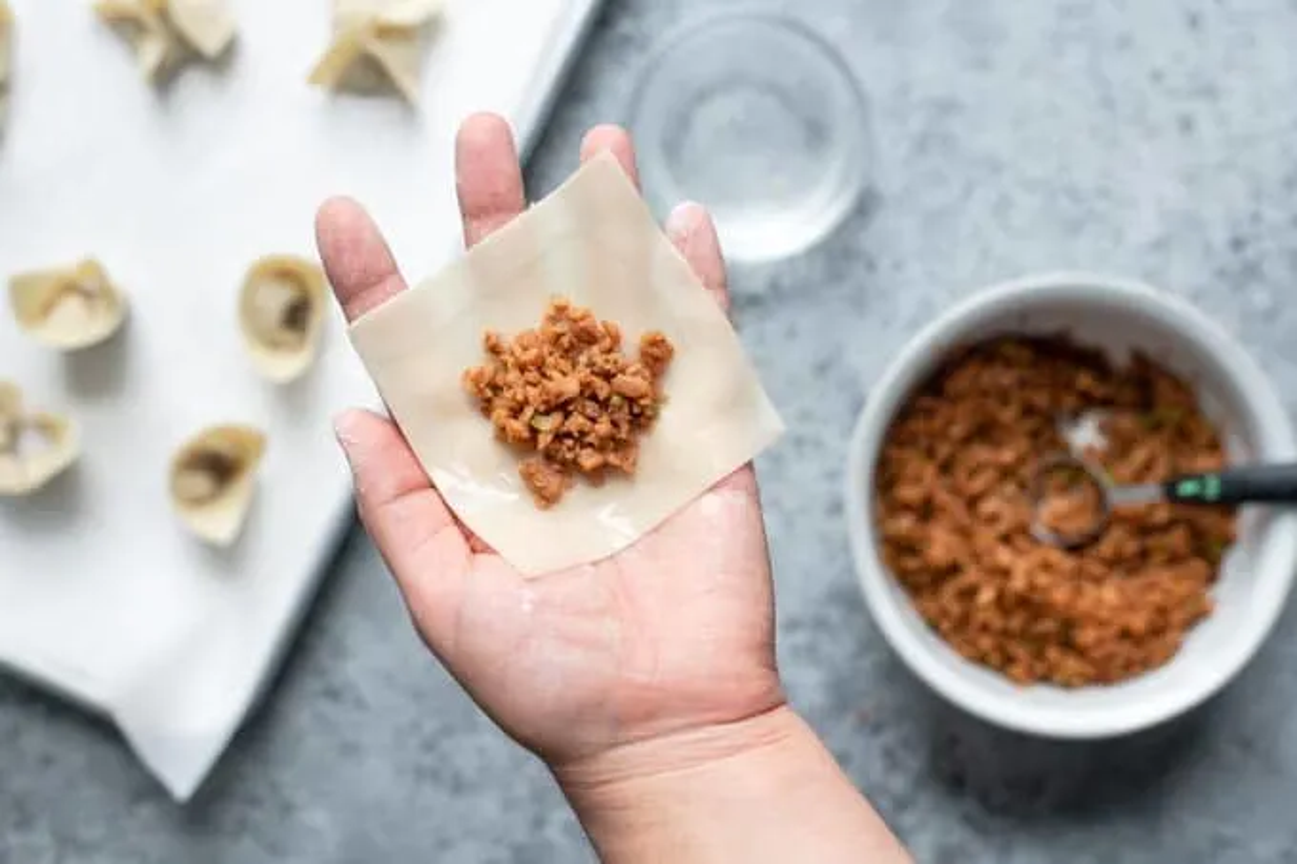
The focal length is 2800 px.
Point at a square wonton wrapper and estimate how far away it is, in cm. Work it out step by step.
Location: (512, 300)
Opposite edges: (382, 308), (771, 441)
Size in the image = √((771 - 382)² + (441 - 308)²) = 411 px
True size ≈ 12.1 cm
Distance = focal length × true size / size in the image = 2800 × 12.1 / 411 = 82.4 cm
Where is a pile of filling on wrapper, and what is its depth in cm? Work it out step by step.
Location: (571, 397)
Opposite edges: (485, 416), (670, 363)
Size in the image = √((670 - 485)² + (416 - 363)²) = 192 px
True size ≈ 5.6 cm
Distance = focal length × true size / size in the image = 2800 × 5.6 / 192 = 81.7 cm
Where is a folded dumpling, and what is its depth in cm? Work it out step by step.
Location: (283, 315)
Opposite edges: (279, 382), (287, 256)
Size in the image = √((287 - 279)² + (382 - 256)²) = 126 px
True size ≈ 4.1 cm
Distance = focal length × true size / size in the image = 2800 × 4.1 / 126 = 91.1 cm
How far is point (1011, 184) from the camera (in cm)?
92.4
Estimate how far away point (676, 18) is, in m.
0.935
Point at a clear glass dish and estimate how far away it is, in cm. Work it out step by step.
Location: (754, 132)
Opposite edges: (664, 39), (840, 222)
Size in the image = √((840 - 664)² + (222 - 39)²) = 254 px
True size ≈ 8.5 cm
Distance = focal length × true size / size in the image = 2800 × 8.5 / 254 = 93.7 cm
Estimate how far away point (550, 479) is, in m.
0.817
